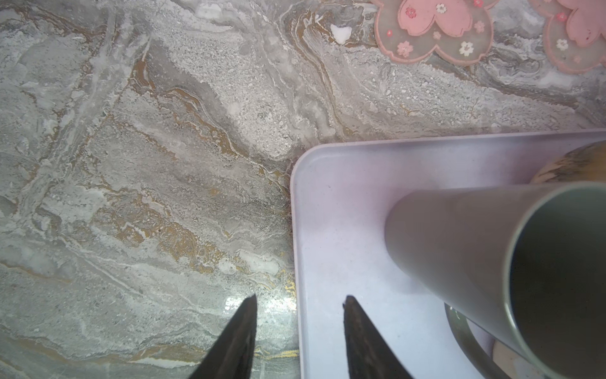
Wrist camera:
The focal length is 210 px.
offset from gripper axis to the tray seen at column 350, row 180 ... Right by 4.9 cm; up by 0.2 cm.
fingertip-to-pink flower coaster seen at column 417, row 27 lateral offset ... Right by 12.0 cm.
the grey cup seen at column 506, row 249 from gripper fingertips ... 8.9 cm.
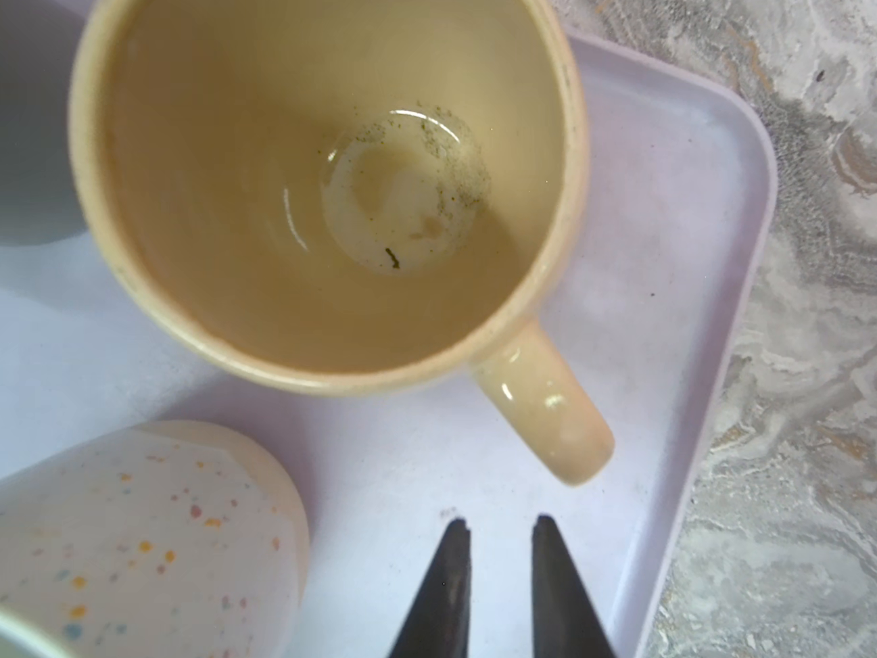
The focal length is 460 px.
offset from gripper axis to the rounded beige mug seen at column 330, row 137 ... Left by 5.2 cm; up by 6.1 cm.
fingertip-to-white speckled cup seen at column 109, row 577 lateral offset ... Left by 7.2 cm.
